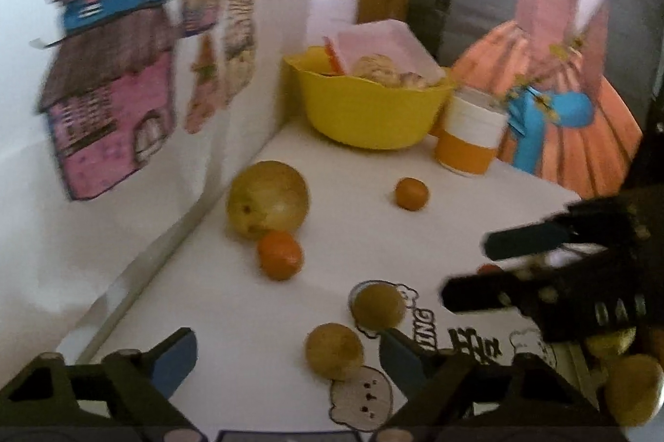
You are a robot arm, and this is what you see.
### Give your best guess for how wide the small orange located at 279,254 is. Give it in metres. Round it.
0.03 metres

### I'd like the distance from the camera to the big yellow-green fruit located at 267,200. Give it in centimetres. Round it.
22 centimetres.

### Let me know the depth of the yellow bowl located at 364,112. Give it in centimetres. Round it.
Around 36 centimetres.

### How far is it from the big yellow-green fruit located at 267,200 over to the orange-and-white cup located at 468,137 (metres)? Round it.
They're about 0.30 metres apart.

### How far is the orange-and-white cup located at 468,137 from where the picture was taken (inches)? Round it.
Estimated at 15 inches.

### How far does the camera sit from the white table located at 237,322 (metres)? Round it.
Approximately 0.19 metres.

